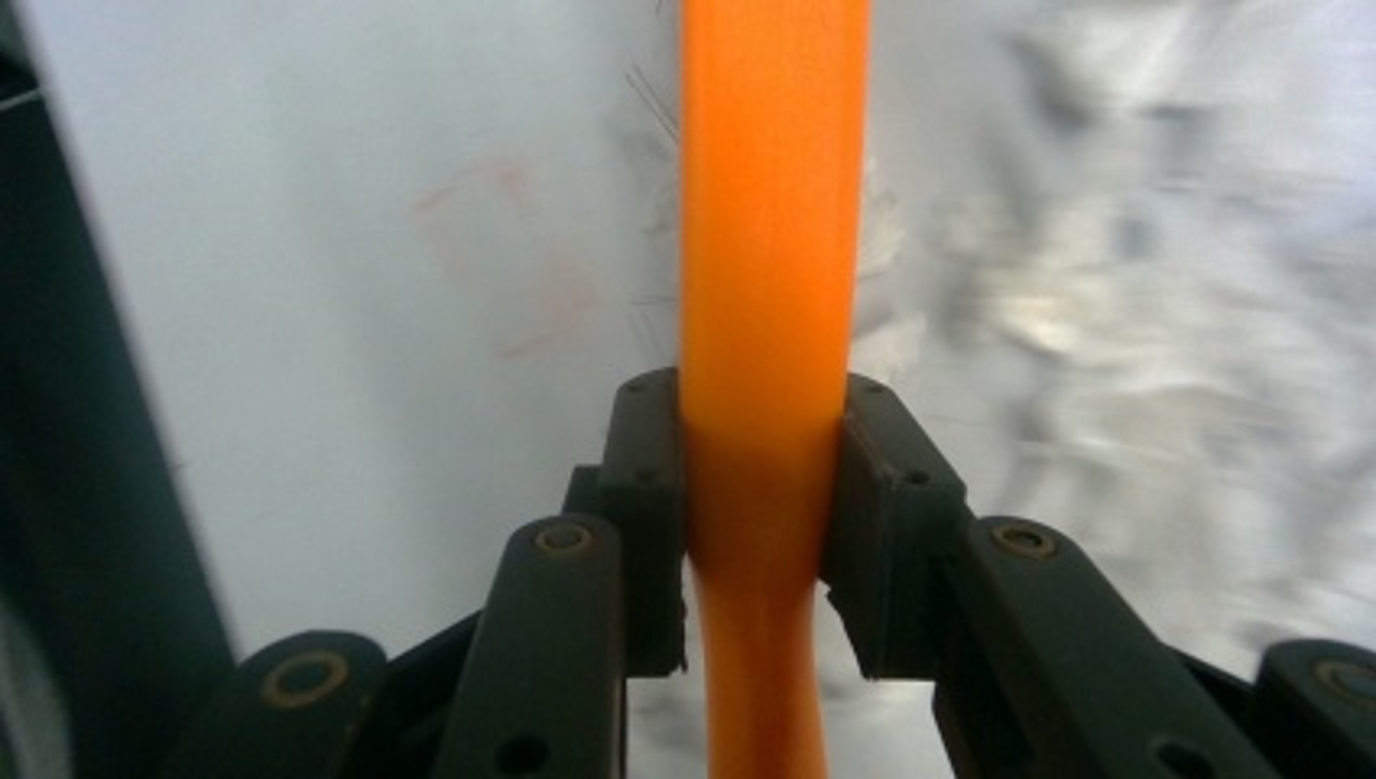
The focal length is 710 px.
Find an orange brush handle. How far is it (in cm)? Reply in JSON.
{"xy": [770, 50], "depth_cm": 7.7}
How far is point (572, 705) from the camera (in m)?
0.051
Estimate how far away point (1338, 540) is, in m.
0.144
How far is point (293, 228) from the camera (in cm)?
17.1
